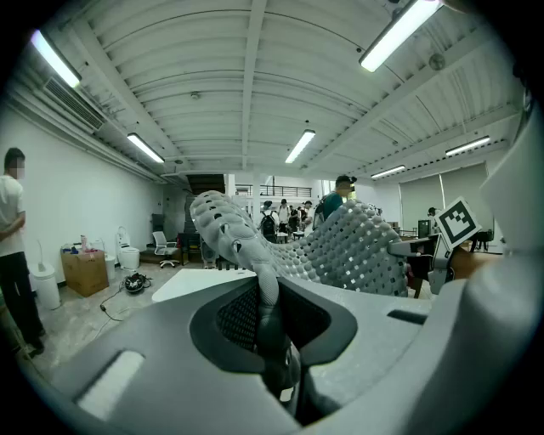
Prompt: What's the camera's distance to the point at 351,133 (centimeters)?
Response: Approx. 188.6 cm.

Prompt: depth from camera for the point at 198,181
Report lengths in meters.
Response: Approx. 3.969 m.

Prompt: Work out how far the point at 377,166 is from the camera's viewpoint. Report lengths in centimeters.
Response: Approx. 316.4 cm.

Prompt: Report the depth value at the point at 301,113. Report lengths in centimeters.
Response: Approx. 170.8 cm.

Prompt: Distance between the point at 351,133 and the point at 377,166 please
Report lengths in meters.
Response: Approx. 2.254 m.

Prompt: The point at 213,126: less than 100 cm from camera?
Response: No.

